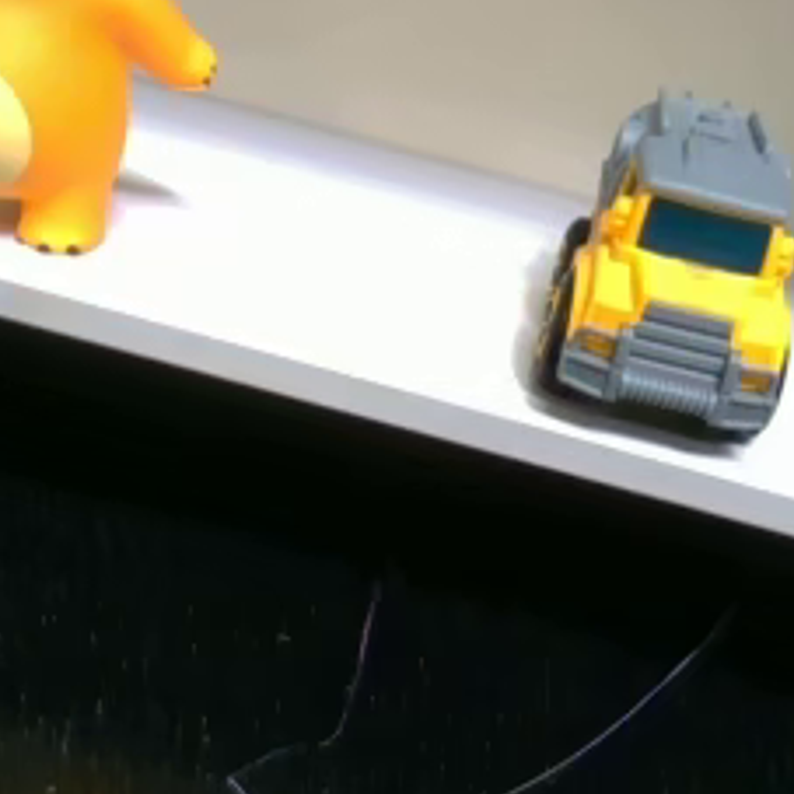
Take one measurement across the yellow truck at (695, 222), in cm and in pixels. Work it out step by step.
Real size ≈ 8.1 cm
Edge pixels: (648, 410), (725, 105)
Size in the image = √((725 − 648)² + (410 − 105)²) = 315 px
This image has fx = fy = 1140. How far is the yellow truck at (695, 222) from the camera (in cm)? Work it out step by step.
Depth = focal length × real size ÷ size in the image = 1140 × 8.1 ÷ 315 = 29.3 cm
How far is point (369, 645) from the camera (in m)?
0.356
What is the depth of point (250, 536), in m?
0.390
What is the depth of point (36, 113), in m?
0.291
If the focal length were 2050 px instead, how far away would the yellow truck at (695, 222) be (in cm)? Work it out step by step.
Depth = focal length × real size ÷ size in the image = 2050 × 8.1 ÷ 315 = 52.7 cm
